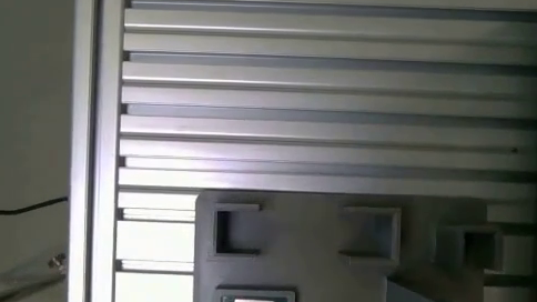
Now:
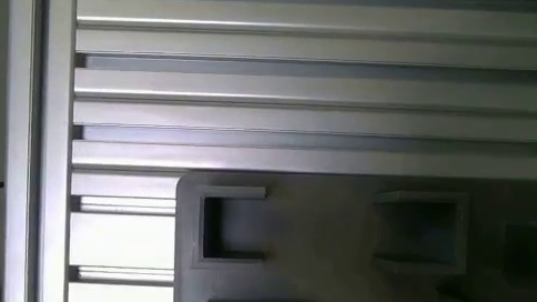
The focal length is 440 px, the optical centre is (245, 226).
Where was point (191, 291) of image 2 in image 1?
[206, 278]
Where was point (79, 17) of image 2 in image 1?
[123, 76]
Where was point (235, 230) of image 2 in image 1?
[239, 232]
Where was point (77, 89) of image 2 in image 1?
[122, 130]
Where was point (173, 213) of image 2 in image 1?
[193, 221]
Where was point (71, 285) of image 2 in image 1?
[117, 274]
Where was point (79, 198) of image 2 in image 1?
[123, 209]
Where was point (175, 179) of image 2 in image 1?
[194, 196]
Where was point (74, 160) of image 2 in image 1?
[120, 182]
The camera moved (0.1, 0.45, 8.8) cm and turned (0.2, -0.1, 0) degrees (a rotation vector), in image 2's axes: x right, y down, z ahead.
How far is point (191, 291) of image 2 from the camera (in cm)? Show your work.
Match in image 1: (206, 278)
Lens distortion: small
Corrected for the turn = (206, 278) rotated by (-0.2, 0.1, 0) degrees = (207, 280)
Parallax in x = 207 - 191 = 16 px
Pixels from centre = 207 - 245 = -38 px
Depth = (focal length · move right - pixels from centre · move ahead) / parallax = (440 · 0.1 - (-38) · 8.8) / 16 = (44 - (-334.4)) / 16 = 378.4 / 16 = 23.6 cm
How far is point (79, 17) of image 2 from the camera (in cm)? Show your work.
Match in image 1: (123, 76)
Lens distortion: small
Corrected for the turn = (123, 76) rotated by (-0.2, 0.1, 0) degrees = (124, 78)
Parallax in y = 78 - 17 = 61 px
Pixels from centre = 78 - 226 = -148 px
Depth = (focal length · move down - pixels from centre · move ahead) / parallax = (440 · 0.45 - (-148) · 8.8) / 61 = (198 - (-1302.4)) / 61 = 1500.4 / 61 = 24.6 cm
